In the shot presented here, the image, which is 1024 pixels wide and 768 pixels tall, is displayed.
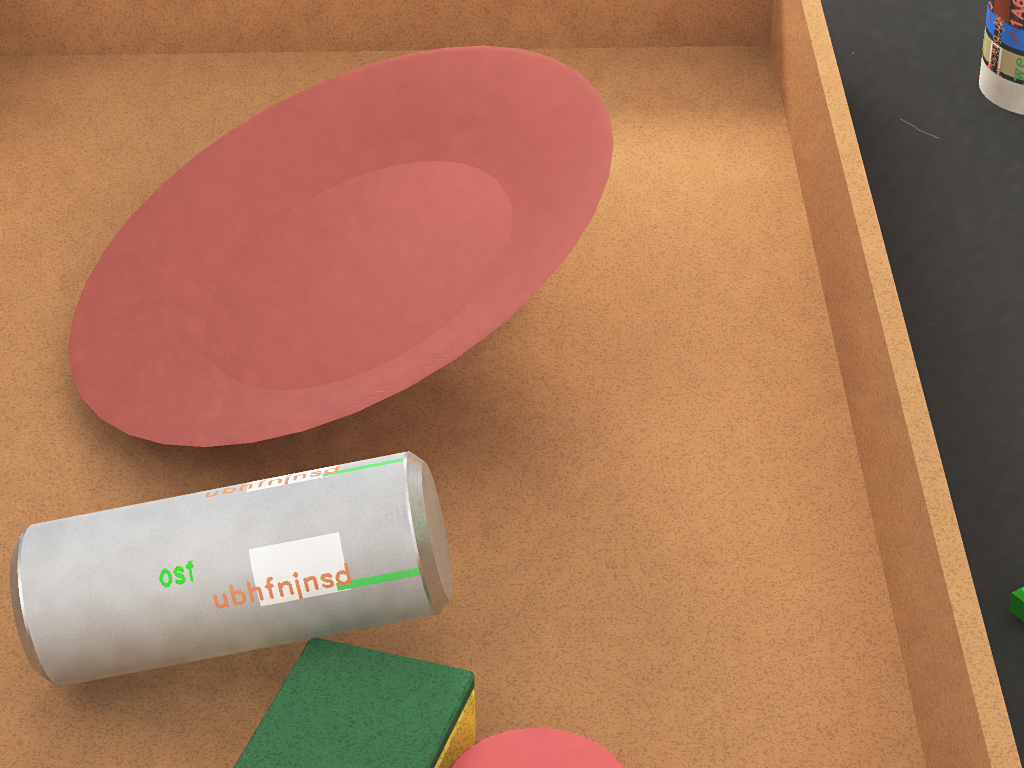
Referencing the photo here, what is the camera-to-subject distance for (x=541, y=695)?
781mm

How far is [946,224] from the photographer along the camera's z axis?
1.024 m

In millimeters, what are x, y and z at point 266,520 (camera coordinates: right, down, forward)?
(-77, 43, 744)

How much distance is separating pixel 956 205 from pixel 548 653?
343mm

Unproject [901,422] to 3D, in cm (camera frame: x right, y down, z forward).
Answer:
(12.9, 1.3, 79.0)

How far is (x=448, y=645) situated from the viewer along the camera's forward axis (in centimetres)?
80.2

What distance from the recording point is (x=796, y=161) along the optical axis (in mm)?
1057

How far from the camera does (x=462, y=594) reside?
32.40 inches

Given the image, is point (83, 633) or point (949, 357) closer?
point (83, 633)

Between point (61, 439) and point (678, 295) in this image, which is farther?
point (678, 295)

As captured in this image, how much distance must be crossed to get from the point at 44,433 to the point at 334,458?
4.41 inches

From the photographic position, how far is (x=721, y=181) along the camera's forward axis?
3.442ft

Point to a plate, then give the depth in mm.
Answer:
[340, 246], 944 mm

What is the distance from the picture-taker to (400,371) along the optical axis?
0.855 metres

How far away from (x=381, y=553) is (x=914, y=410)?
18.5cm

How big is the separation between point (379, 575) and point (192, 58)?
477mm

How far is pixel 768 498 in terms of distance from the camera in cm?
86.5

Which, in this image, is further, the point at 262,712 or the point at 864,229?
the point at 864,229
